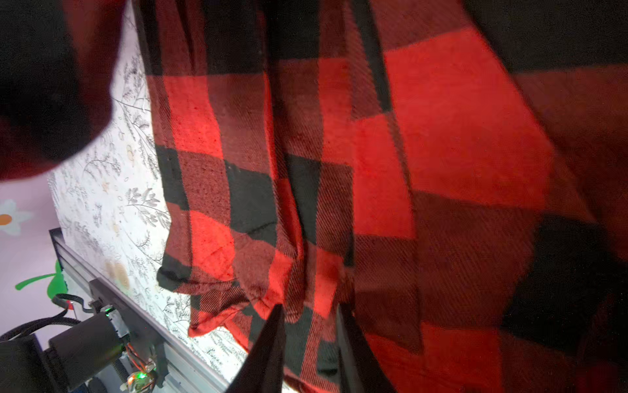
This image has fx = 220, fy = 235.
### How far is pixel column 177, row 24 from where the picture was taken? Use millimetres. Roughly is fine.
106 mm

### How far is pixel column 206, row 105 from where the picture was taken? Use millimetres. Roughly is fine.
109 mm

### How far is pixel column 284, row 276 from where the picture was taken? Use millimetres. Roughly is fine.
108 mm

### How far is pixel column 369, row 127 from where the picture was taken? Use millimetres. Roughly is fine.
70 mm

